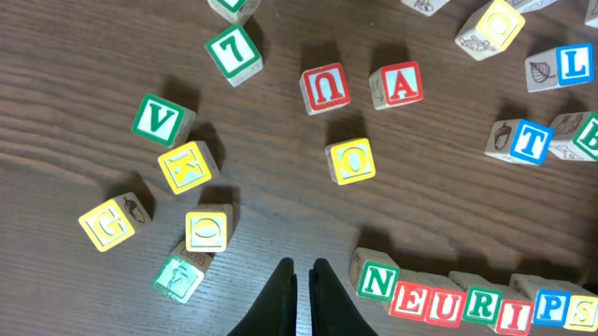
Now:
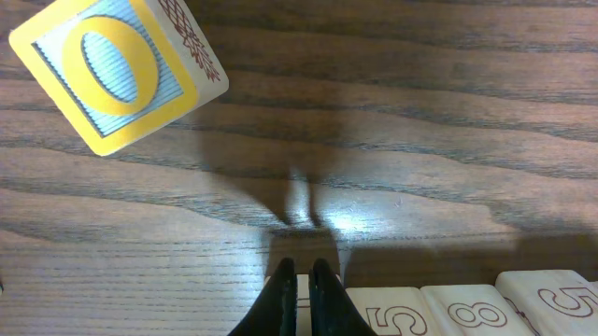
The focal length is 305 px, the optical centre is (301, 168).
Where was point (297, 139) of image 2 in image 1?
[382, 195]
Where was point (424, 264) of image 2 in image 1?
[420, 260]
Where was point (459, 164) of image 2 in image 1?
[438, 218]
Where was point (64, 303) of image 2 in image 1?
[255, 250]
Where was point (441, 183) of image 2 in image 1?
[430, 224]
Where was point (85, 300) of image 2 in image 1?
[266, 250]
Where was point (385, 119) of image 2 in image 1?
[414, 195]
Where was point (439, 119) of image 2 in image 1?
[433, 199]
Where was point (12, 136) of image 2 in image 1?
[276, 170]
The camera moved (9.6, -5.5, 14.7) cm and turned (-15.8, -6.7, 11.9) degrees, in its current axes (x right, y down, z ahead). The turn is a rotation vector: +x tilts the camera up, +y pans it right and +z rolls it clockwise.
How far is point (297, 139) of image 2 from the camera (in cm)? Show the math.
Same point in image 1: (382, 195)
Lens distortion: small
Corrected for the turn = (382, 195) rotated by (15.8, 6.7, -11.9) degrees = (419, 88)
Disparity in x = 419 - 297 = 122 px
Pixels from centre = 419 - 301 = 118 px
Depth = (focal length * move right - pixels from centre * move ahead) / disparity = (305 * 9.6 - 118 * 14.7) / 122 = (2928 - 1734.6) / 122 = 1193.4 / 122 = 9.8 cm
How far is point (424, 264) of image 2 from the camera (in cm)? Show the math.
Same point in image 1: (420, 260)
Lens distortion: small
Corrected for the turn = (420, 260) rotated by (15.8, 6.7, -11.9) degrees = (467, 146)
Disparity in y = 146 - 264 = -118 px
Pixels from centre = 146 - 168 = -22 px
Depth = (focal length * move down - pixels from centre * move ahead) / disparity = (305 * (-5.5) - (-22) * 14.7) / (-118) = (-1677.5 - (-323.4)) / (-118) = -1354.1 / (-118) = 11.5 cm
